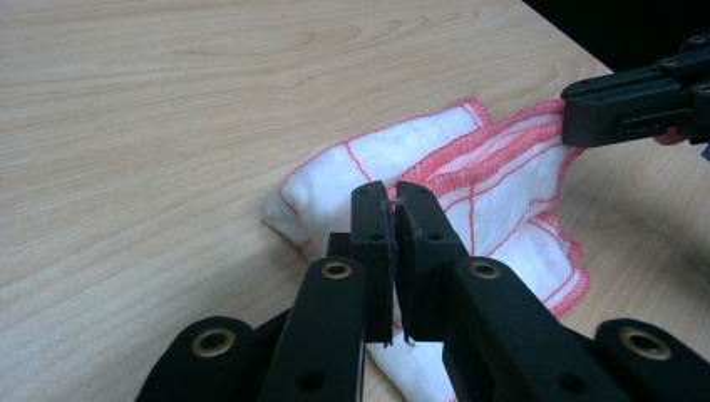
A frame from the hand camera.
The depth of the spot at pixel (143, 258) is 14 cm.
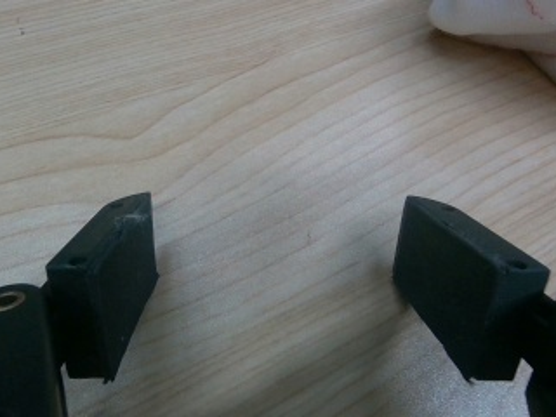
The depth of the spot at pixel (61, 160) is 11 cm.
